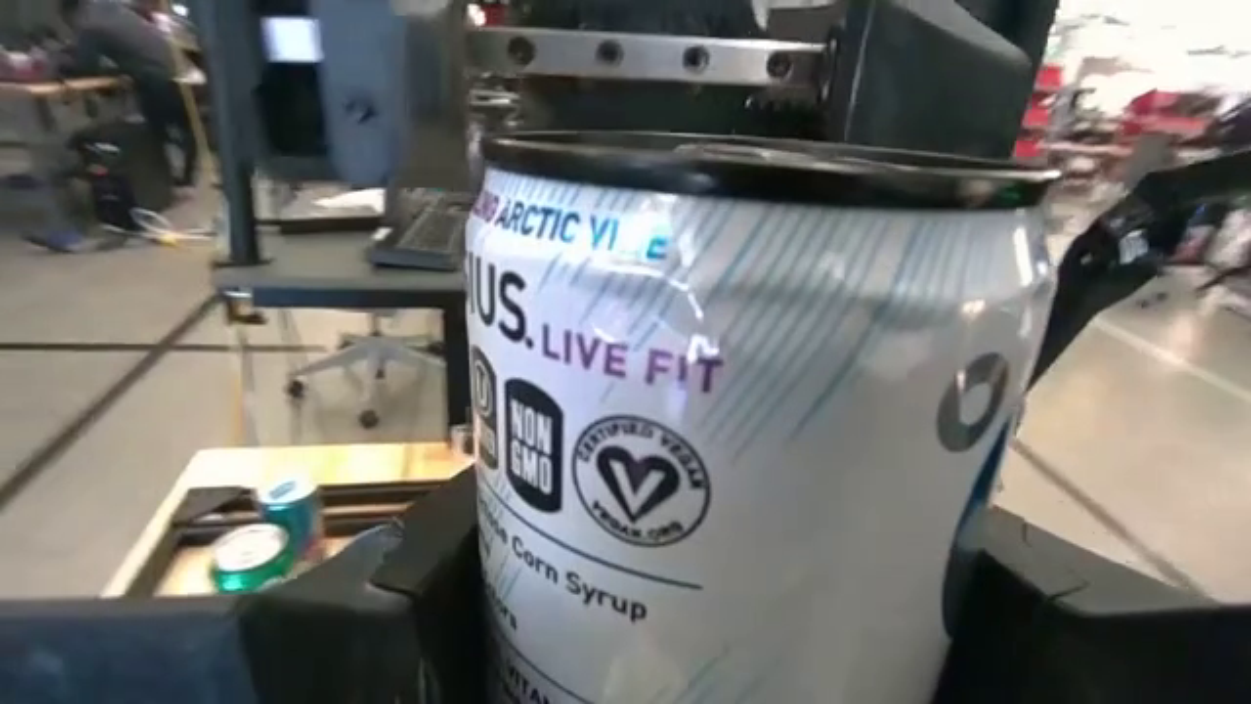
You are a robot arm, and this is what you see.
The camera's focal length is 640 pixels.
Which direction, left or right, should a viewer glance to move from the green can at 255,558 over to the silver can at 757,304 in this picture?
Answer:
right
If y increases upward from the bottom of the image, is the y of the silver can at 757,304 minus the y of the green can at 255,558 negative or positive?
Answer:
positive
If the green can at 255,558 is struck on the side facing away from the silver can at 757,304, which way does it get knocked from the camera's view, right or left?
Answer:
right
Were the two exactly the same model, which would appear tinier in this gripper's view, the silver can at 757,304 or the green can at 255,558?
Answer:
the green can
